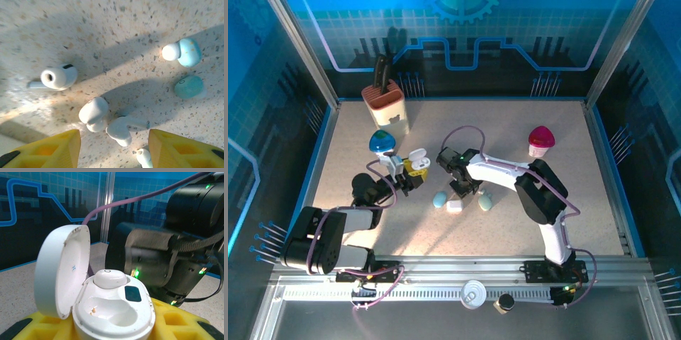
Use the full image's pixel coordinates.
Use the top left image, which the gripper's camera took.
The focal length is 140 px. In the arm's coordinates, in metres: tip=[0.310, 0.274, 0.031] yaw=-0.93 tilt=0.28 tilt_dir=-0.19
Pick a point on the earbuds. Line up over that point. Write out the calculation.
Earbuds: at (57, 77)
Going straight down, the gripper lands at: (111, 127)
Offset right in the image ≈ -0.032 m
Offset up in the image ≈ 0.043 m
Image right, in the arm's axes = (cos(yaw), sin(yaw)) = (cos(-0.93), sin(-0.93)) = (0.598, -0.802)
Image up, in the arm's axes = (-sin(yaw), cos(yaw)) = (0.802, 0.598)
Move = offset right · image right + offset up · image up = -0.032 · (0.598, -0.802) + 0.043 · (0.802, 0.598) = (0.015, 0.051) m
New position = tip + move = (0.310, 0.274) + (0.015, 0.051) = (0.325, 0.325) m
Length of the move = √(0.015² + 0.051²) = 0.053 m
Lined up before the move (within 0.02 m)? 0.053 ≥ 0.02, so no
